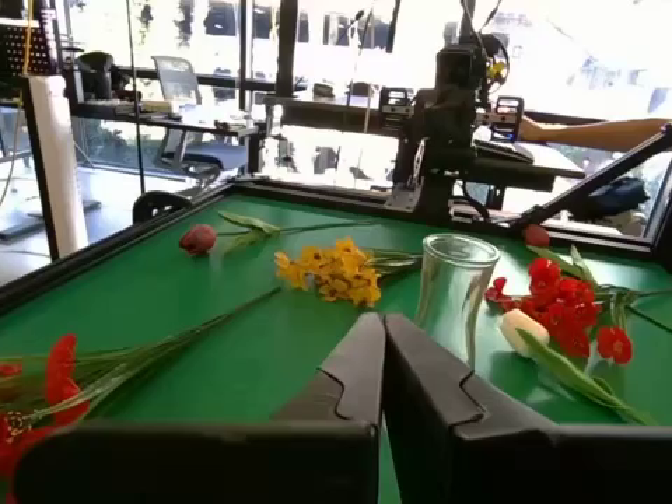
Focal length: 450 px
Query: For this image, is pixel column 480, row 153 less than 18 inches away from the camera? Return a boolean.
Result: False
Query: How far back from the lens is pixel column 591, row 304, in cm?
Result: Approximately 43.6 centimetres
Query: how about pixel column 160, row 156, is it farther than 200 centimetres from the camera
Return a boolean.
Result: True
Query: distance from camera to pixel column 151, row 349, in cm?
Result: Approximately 35.2 centimetres
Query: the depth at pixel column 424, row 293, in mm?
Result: Approximately 282 millimetres
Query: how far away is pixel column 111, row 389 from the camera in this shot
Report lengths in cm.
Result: Approximately 30.4 centimetres
